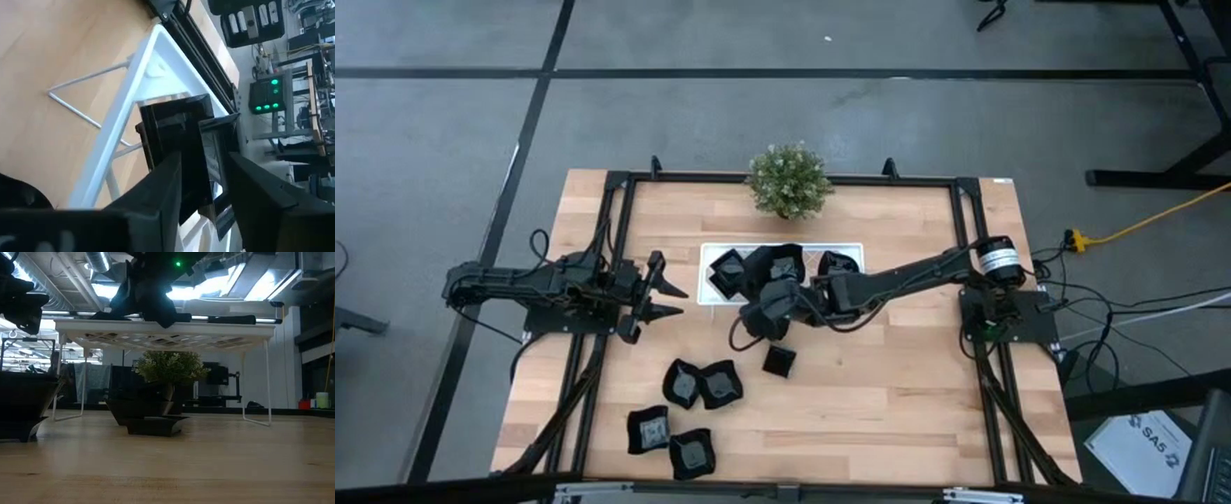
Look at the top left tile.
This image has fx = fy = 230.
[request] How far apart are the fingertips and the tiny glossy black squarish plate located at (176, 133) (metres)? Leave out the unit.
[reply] 0.019
